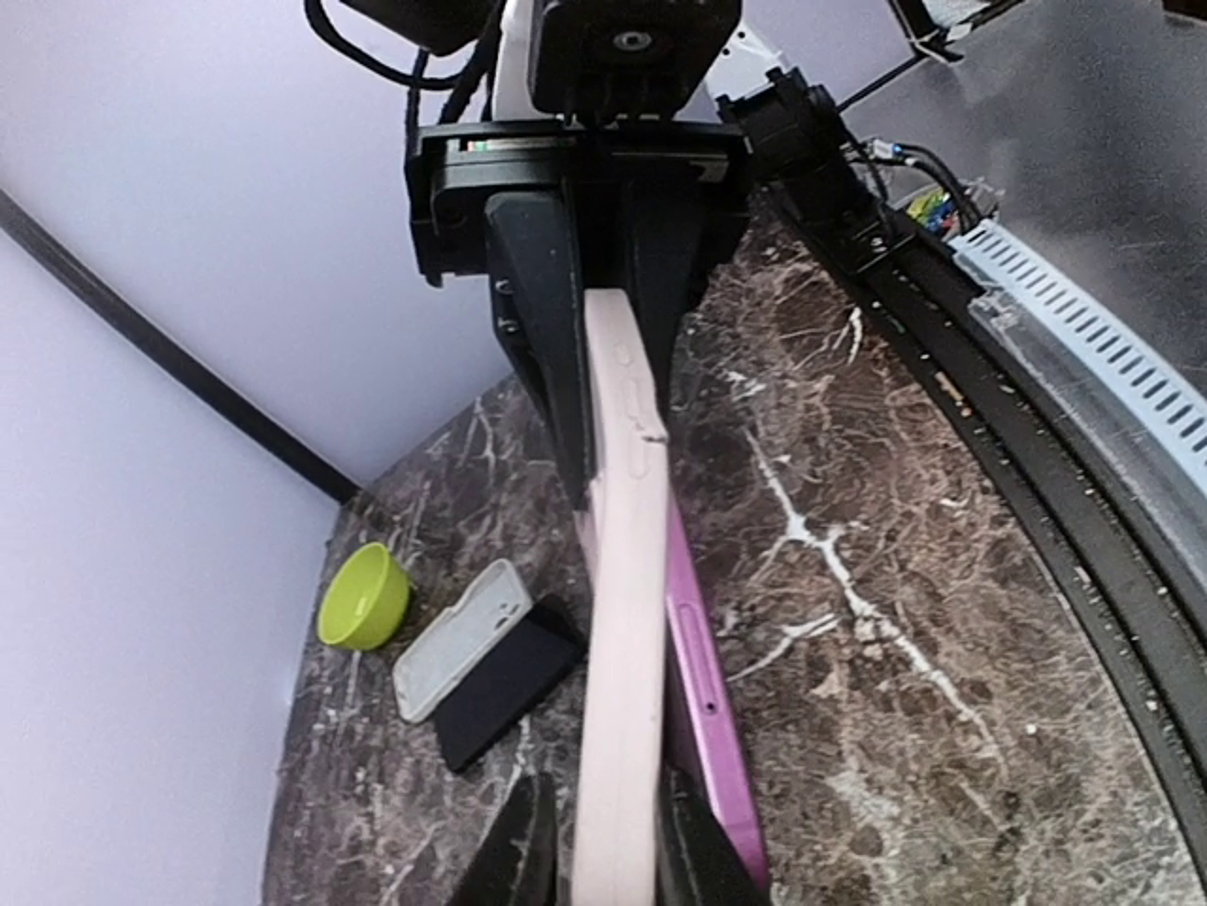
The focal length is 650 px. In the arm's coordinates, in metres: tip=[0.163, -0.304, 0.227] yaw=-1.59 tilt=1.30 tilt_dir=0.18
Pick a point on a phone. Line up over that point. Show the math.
Phone: pixel (715, 701)
Spot straight below the gripper: (913, 879)
Error right in the image ~ 0.020 m (measured parallel to the ground, though from here the point appears left of the landing spot)
Error up in the image ~ 0.013 m
Image right, in the arm's axes = (cos(yaw), sin(yaw)) = (cos(-1.59), sin(-1.59)) = (-0.019, -1.000)
Image up, in the arm's axes = (-sin(yaw), cos(yaw)) = (1.000, -0.019)
Move = error right * image right + error up * image up = 0.020 * (-0.019, -1.000) + 0.013 * (1.000, -0.019) = (0.013, -0.020) m
New position = tip + move = (0.163, -0.304) + (0.013, -0.020) = (0.176, -0.324) m
Distance to move = sqrt(0.013**2 + (-0.020)**2) = 0.024 m
Lined up before moving (within 0.02 m)? 0.024 >= 0.02, so no
